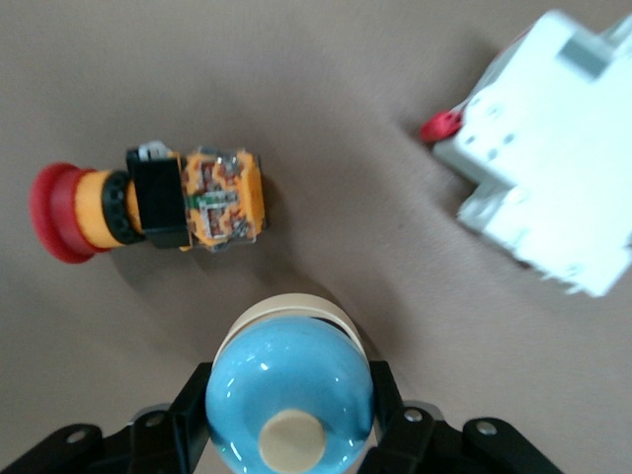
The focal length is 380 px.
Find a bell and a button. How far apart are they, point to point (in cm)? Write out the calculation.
Bell: pixel (288, 394), depth ≈ 11.4 cm
Button: pixel (148, 205), depth ≈ 13.1 cm
Gap across the image ≈ 7.6 cm
Depth gap = 13.1 − 11.4 = 1.7 cm
Total distance = √(gap across the image² + depth gap²) = √(7.6² + 1.7²) = 7.8 cm
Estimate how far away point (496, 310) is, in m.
0.16
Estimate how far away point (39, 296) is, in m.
0.17
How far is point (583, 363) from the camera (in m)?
0.16
